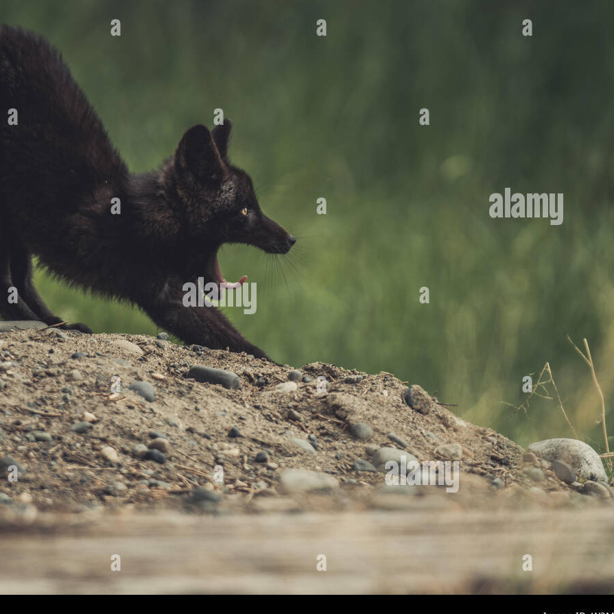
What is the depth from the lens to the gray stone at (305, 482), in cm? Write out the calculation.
Opposite edges: (278, 481), (338, 481)
Real span parallel to the image plane: about 23.5 cm
Apparent span = 338 - 278 = 60 px
Focal length: about 850 px
Distance from the camera = focal length * real span / apparent span = 850 * 23.5 / 60 = 332.9 cm
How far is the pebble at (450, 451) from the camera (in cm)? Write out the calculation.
Opposite edges: (435, 452), (462, 452)
Real span parallel to the image plane: about 13.1 cm
Apparent span = 462 - 435 = 27 px
Distance from the camera = focal length * real span / apparent span = 850 * 13.1 / 27 = 412.4 cm
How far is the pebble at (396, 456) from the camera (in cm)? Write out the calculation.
Opposite edges: (373, 465), (412, 453)
Real span parallel to the image plane: about 18.0 cm
Apparent span = sqrt((412 - 373)^2 + (465 - 453)^2) = 41 px
Distance from the camera = focal length * real span / apparent span = 850 * 18.0 / 41 = 373.2 cm
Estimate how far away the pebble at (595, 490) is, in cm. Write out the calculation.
Opposite edges: (582, 487), (612, 495)
Real span parallel to the image plane: about 14.5 cm
Apparent span = sqrt((612 - 582)^2 + (495 - 487)^2) = 31 px
Distance from the camera = focal length * real span / apparent span = 850 * 14.5 / 31 = 397.6 cm
